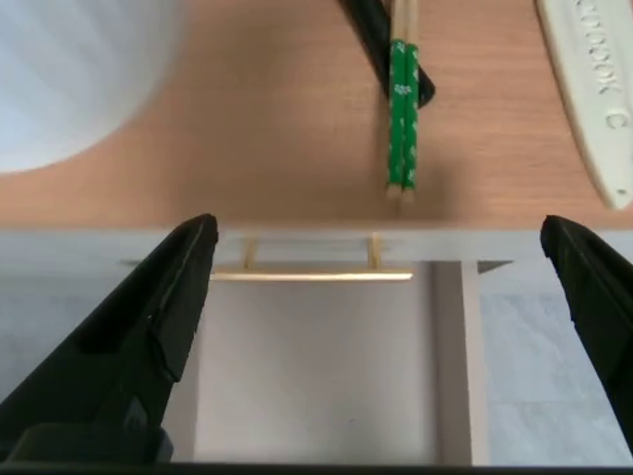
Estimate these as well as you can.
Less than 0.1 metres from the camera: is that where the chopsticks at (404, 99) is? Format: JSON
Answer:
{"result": false}
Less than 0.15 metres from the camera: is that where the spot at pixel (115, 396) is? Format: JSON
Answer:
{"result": true}
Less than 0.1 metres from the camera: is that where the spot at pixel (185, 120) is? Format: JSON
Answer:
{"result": false}
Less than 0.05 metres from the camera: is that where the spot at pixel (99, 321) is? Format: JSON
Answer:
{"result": false}
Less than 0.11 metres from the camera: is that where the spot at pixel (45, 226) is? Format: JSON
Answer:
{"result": false}
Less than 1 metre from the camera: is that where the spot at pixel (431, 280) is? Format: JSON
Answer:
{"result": true}
